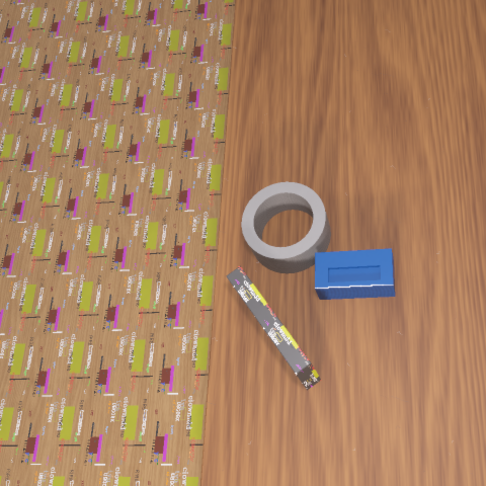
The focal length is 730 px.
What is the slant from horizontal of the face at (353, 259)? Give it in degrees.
0

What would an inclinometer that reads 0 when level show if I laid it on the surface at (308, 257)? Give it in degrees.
90

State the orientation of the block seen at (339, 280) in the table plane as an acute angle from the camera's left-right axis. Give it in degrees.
3

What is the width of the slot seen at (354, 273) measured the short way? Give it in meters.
0.019

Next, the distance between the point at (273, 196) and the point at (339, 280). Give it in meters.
0.143

